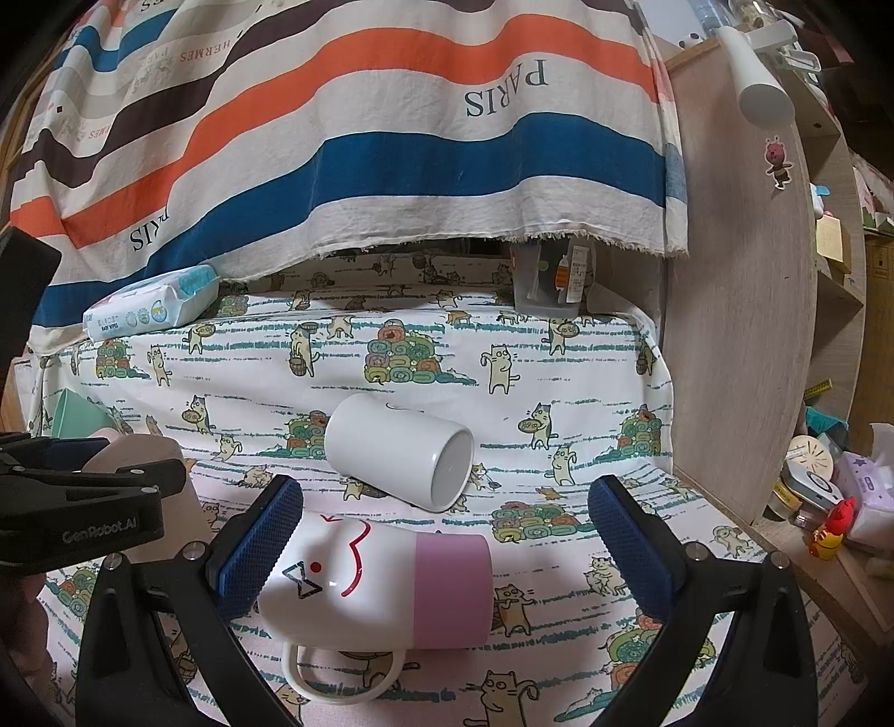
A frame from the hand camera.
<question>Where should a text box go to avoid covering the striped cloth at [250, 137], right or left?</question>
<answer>Right.</answer>
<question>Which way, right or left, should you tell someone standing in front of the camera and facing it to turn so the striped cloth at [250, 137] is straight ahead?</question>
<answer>Right.</answer>
